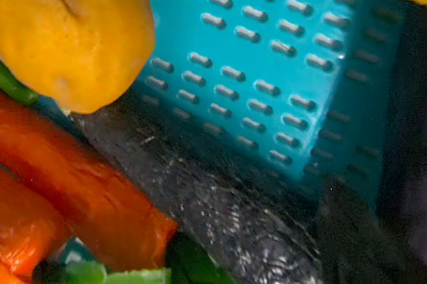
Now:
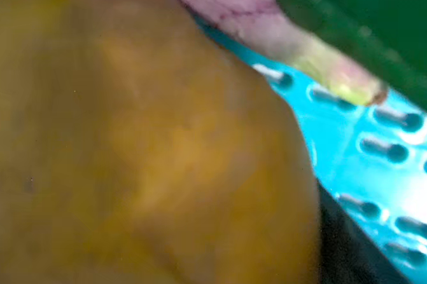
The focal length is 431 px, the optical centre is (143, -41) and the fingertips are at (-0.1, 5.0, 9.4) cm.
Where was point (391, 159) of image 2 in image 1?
[218, 28]
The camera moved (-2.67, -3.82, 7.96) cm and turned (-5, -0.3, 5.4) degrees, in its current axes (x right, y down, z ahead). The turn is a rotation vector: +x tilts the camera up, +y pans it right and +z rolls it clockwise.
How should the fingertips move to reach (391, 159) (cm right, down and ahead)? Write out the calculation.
In image 1: (218, 28)
Lens distortion: small
Without the rotation = (218, 28) rotated by (5, 0.3, -5.4) degrees = (224, -17)
Disparity in y = -17 - 159 = -176 px
Pixels from centre = -17 - (-41) = 24 px
Depth = (focal length · move down - pixels from centre · move ahead) / disparity = (431 · (-3.82) - 24 · 7.96) / (-176) = (-1646.42 - 191.04) / (-176) = -1837.46 / (-176) = 10.4 cm
Right of the camera ≈ 5.9 cm
Down from the camera ≈ 4.5 cm
From the fingertips = (right, down, depth) - fingertips = (5.9, 4.5, 10.4) - (-0.1, 5.0, 9.4) = (6.0, -0.5, 1.0) cm
Between the fingers? no
